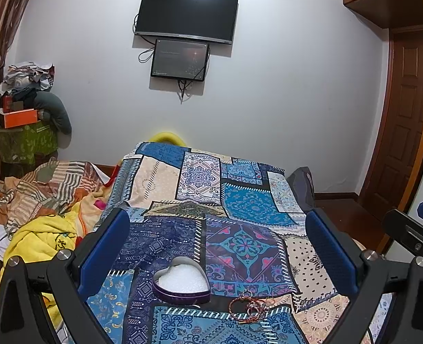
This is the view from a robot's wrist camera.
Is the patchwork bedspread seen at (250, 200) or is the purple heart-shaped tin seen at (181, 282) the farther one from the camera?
The patchwork bedspread
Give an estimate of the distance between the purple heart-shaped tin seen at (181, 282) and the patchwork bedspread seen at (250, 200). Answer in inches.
About 21.7 inches
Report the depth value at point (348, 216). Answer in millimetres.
About 1726 millimetres
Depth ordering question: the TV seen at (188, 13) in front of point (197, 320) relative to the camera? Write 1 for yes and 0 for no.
0
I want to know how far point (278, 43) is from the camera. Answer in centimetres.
About 139.3 centimetres
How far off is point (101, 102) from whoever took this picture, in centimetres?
About 145.1 centimetres
